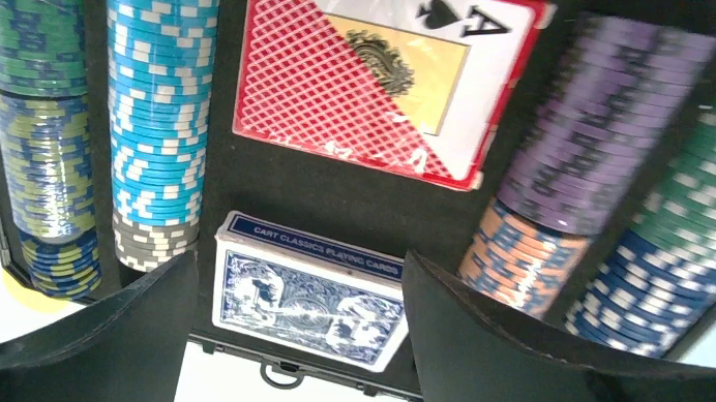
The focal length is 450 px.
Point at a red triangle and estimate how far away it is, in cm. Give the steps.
Pixel: (319, 107)
Endpoints: (267, 139), (362, 63)
Apparent size = √((362 - 267)² + (139 - 63)²) = 122 px
Actual size ≈ 4.3 cm
Depth = focal length · actual size / apparent size = 450 · 4.3 / 122 = 15.9 cm
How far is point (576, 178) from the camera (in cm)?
14.5
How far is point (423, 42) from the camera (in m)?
0.141
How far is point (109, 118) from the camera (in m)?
0.170
